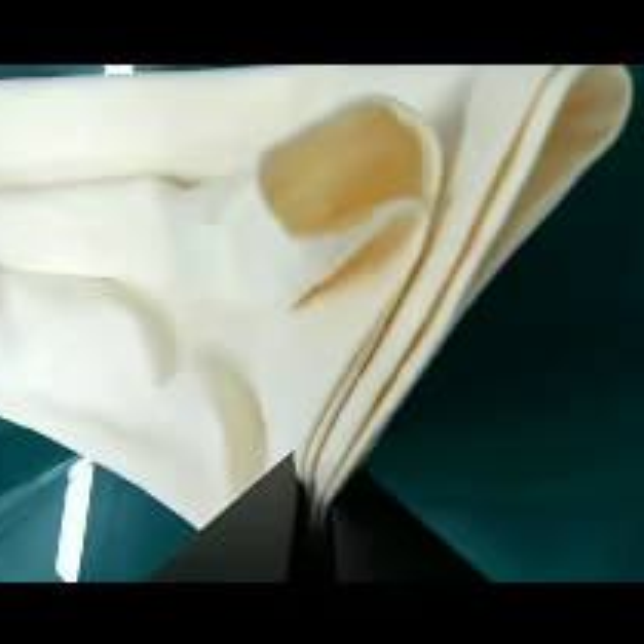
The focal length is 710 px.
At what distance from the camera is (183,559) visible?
13.0 cm

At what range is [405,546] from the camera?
13.6 cm

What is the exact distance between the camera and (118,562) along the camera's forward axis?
0.832 ft

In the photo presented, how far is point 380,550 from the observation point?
134 mm

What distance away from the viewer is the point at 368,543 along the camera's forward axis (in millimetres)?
137
